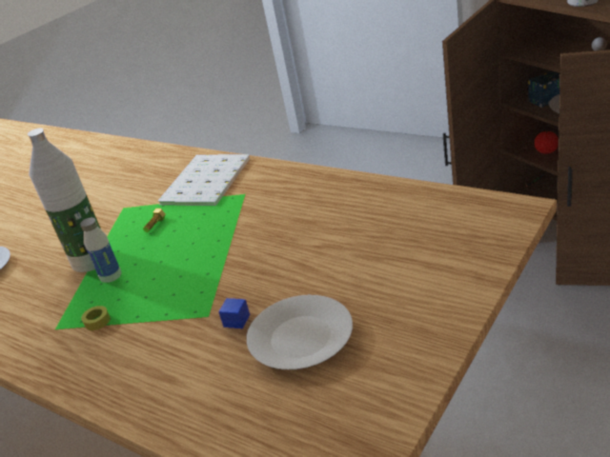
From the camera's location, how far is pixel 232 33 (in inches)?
192.07

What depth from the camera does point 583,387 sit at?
1.77m

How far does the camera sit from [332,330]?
1.17 meters

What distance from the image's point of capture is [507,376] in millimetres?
1849

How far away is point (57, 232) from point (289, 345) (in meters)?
0.58

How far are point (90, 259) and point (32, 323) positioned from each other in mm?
178

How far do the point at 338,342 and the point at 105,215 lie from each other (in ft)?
2.58

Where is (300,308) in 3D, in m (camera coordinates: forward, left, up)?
(1.222, 0.008, -0.143)

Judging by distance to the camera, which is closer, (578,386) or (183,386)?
(183,386)

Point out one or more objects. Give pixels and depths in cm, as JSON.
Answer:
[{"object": "plate", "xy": [299, 331], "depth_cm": 118.1}, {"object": "bottle", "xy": [61, 197], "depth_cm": 136.7}]

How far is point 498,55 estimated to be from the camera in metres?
2.27

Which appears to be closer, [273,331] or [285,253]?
[273,331]

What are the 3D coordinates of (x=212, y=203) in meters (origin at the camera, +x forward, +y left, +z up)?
(1.600, 0.216, 0.059)

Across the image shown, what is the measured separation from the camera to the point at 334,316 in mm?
1187

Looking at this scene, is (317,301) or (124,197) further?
(124,197)

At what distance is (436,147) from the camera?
2970 mm

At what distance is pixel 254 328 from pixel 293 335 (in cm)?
6.8

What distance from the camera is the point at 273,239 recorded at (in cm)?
144.0
